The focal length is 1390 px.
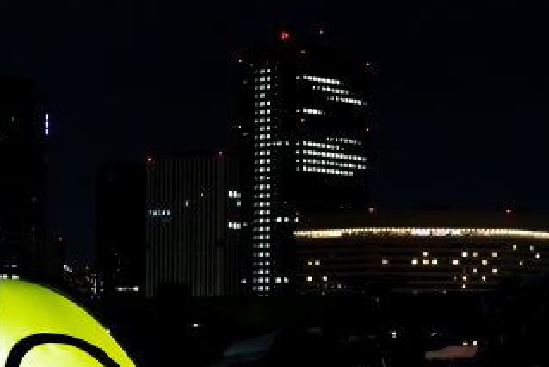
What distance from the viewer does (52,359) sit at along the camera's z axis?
25.5ft

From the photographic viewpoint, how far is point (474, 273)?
57440 mm

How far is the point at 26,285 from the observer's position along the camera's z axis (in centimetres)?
806

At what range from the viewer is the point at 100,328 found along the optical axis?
792cm

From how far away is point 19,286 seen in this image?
26.3 ft

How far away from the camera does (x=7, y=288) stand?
7961 mm
